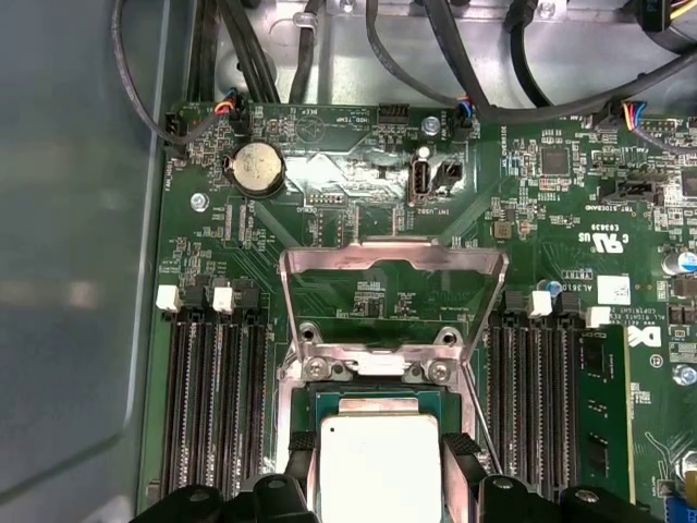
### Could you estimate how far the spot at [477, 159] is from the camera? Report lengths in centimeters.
17.9

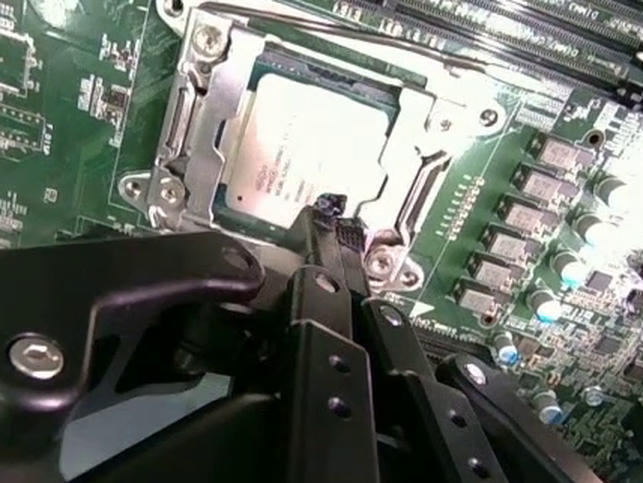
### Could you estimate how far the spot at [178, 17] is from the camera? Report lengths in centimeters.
16.4

